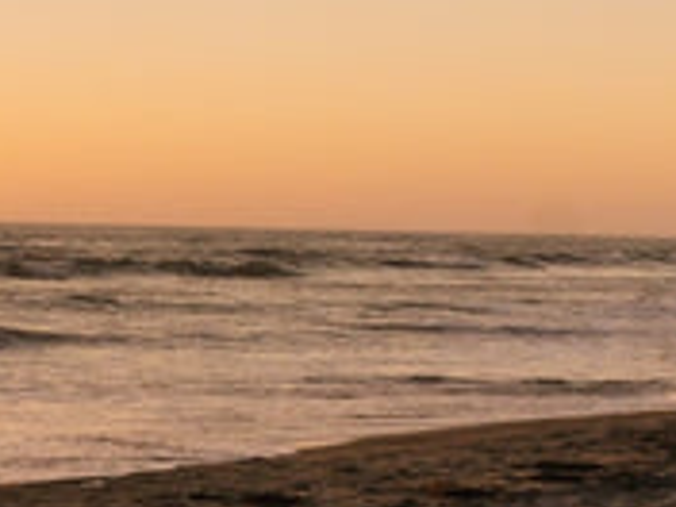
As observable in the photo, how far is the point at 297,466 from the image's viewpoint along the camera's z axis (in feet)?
52.7

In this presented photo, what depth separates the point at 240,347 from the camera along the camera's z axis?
106 ft

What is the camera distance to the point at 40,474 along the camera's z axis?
15950mm

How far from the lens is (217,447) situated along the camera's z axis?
17.8 metres

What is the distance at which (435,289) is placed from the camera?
60.4 meters

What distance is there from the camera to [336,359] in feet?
97.8

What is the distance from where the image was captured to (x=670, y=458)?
51.8 ft

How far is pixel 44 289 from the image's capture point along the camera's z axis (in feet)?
185

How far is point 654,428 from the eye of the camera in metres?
18.6
